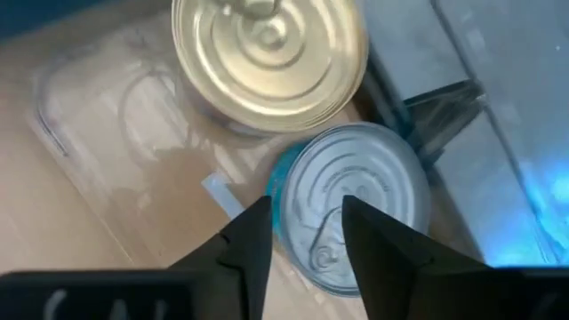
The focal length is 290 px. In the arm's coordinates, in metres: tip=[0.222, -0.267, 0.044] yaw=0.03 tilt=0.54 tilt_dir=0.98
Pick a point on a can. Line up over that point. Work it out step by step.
Can: at (358, 161)
Going straight down, the gripper lands at: (286, 201)
Offset right in the picture: about 0.039 m
Offset up in the picture: about 0.020 m
Picture right, in the arm's axes = (cos(yaw), sin(yaw)) = (cos(0.03), sin(0.03)) = (1.000, 0.030)
Picture up, in the arm's axes = (-sin(yaw), cos(yaw)) = (-0.030, 1.000)
Move = offset right * picture right + offset up * picture up = 0.039 * (1.000, 0.030) + 0.020 * (-0.030, 1.000) = (0.038, 0.021) m
Goal = tip + move = (0.222, -0.267) + (0.038, 0.021) = (0.260, -0.246) m
Distance to move = sqrt(0.038^2 + 0.021^2) = 0.043 m
Lined up before moving (within 0.02 m)? 0.043 >= 0.02, so no
